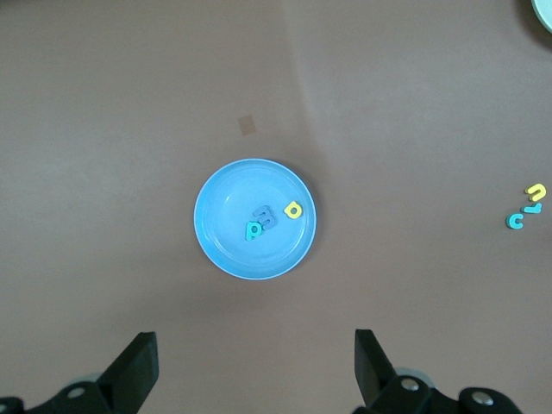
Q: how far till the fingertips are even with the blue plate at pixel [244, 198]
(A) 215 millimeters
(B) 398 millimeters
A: B
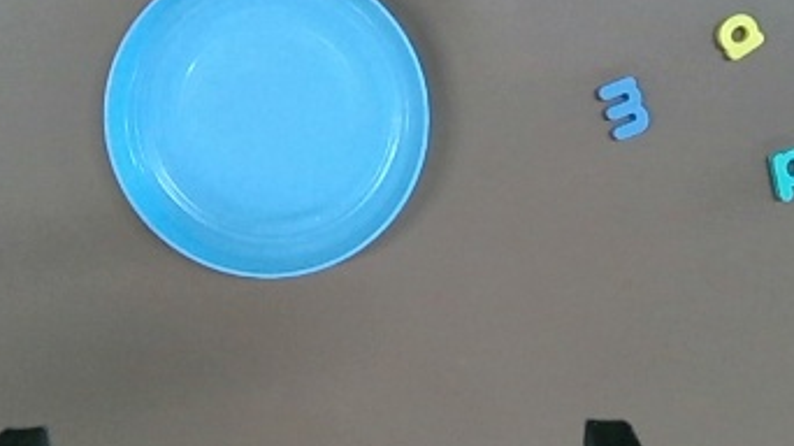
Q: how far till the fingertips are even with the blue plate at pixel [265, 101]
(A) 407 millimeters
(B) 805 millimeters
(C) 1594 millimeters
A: A
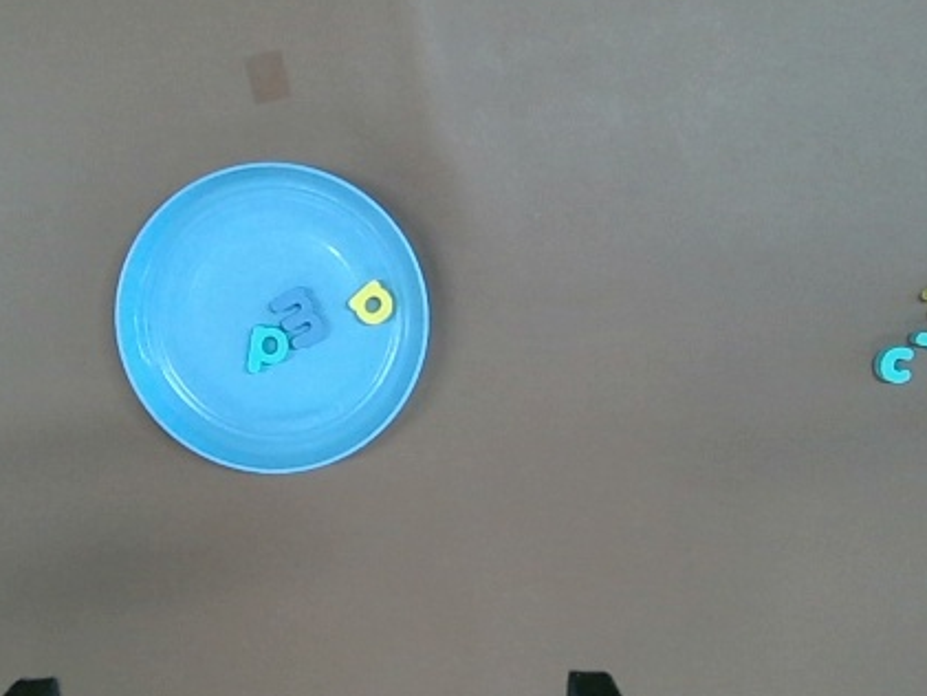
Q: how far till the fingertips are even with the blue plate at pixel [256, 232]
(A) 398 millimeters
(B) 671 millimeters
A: A
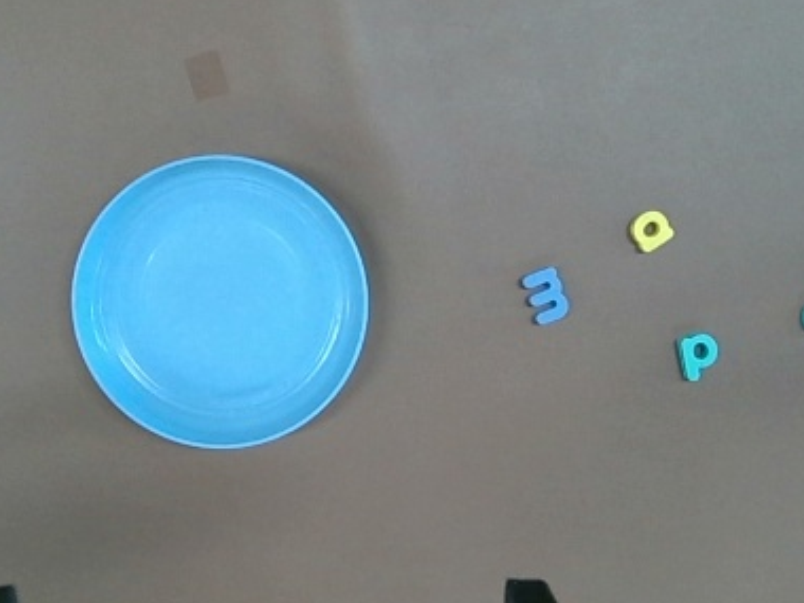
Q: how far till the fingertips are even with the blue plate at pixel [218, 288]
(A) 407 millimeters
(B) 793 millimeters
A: A
